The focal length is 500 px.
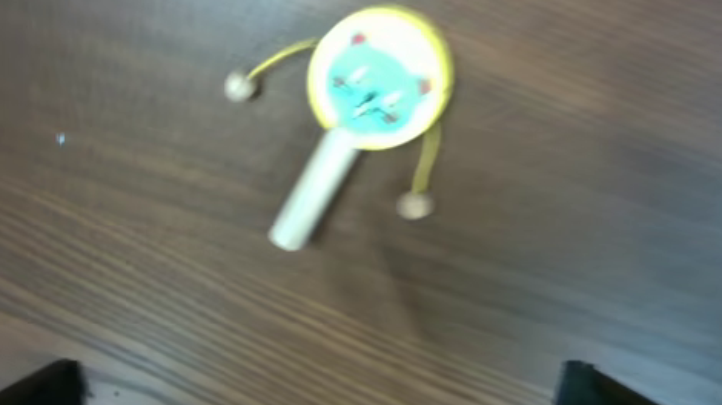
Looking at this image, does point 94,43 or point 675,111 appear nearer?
point 675,111

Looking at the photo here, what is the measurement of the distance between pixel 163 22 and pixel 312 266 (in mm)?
124

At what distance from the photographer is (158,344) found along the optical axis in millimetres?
269

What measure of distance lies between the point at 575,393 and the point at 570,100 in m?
0.126

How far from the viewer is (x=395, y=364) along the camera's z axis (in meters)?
0.246

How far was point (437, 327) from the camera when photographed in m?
0.234

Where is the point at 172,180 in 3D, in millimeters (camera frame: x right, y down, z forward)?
(-88, -10, 228)

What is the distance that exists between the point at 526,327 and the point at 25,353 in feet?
0.955

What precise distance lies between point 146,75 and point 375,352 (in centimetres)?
16.7

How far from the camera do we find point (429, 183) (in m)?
0.208

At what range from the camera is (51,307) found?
0.895 ft

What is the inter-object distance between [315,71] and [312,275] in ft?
0.315

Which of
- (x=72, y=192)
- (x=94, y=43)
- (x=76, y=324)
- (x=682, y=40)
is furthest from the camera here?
(x=76, y=324)

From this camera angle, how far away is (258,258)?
236 mm

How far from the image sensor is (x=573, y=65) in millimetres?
184

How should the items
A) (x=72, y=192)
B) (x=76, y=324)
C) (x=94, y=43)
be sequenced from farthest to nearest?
(x=76, y=324) > (x=72, y=192) > (x=94, y=43)

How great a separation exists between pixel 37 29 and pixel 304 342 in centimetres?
19.2

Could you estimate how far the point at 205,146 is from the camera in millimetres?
219

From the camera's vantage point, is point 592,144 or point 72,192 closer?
point 592,144

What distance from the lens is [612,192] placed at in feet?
0.650

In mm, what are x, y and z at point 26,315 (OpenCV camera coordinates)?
(-198, 67, 278)

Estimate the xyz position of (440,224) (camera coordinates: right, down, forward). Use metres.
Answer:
(0.033, 0.010, 0.215)

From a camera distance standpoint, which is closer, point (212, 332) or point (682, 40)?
point (682, 40)
